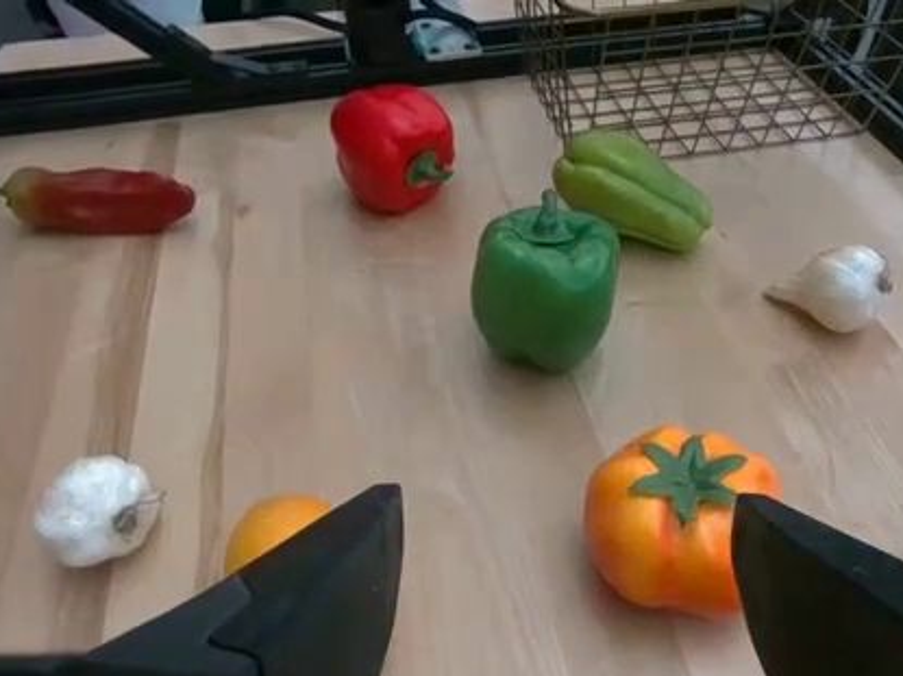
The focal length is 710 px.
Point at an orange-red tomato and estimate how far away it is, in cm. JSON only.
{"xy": [666, 485], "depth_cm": 27.0}
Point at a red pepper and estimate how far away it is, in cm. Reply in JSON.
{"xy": [390, 122], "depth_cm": 44.6}
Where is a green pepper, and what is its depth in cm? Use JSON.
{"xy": [551, 248], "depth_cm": 34.2}
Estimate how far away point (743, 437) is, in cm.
35.9
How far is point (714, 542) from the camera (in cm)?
25.7
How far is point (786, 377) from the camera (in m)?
0.386
